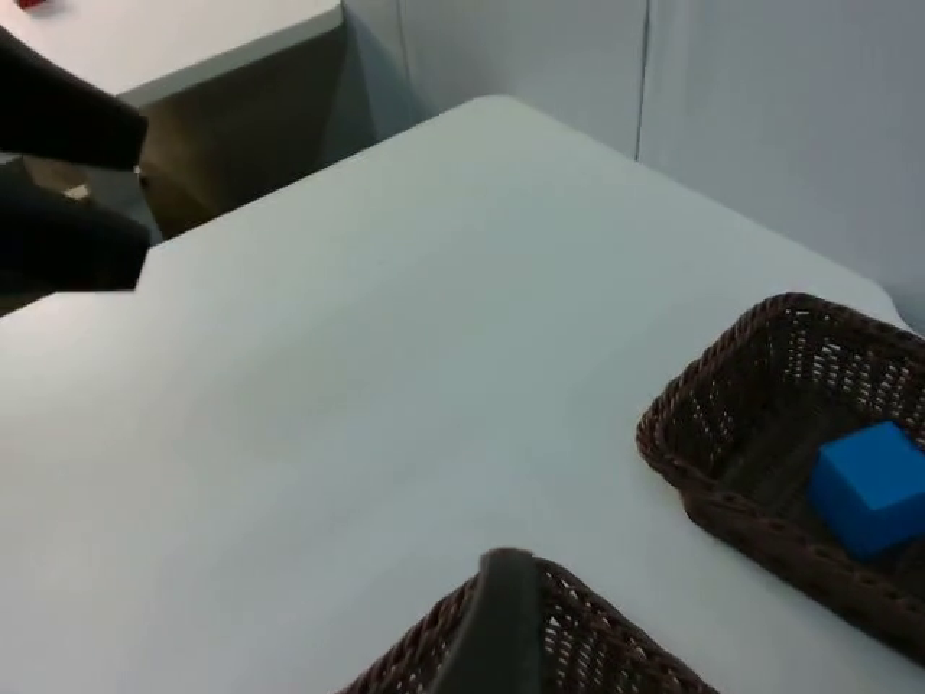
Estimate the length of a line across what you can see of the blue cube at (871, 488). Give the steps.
Physical size ≈ 6.9 cm
Endpoints: (847, 435), (897, 544)
Size in pixels = √((897 - 847)² + (544 - 435)²) = 120 px
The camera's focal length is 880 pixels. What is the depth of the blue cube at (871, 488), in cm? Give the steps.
Distance from the camera = focal length · physical size / size in pixels = 880 · 6.9 / 120 = 50.6 cm
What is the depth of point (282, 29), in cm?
115.4
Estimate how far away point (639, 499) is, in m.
0.587
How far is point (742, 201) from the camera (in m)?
0.791
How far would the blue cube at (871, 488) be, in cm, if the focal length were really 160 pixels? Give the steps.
Distance from the camera = focal length · physical size / size in pixels = 160 · 6.9 / 120 = 9.2 cm
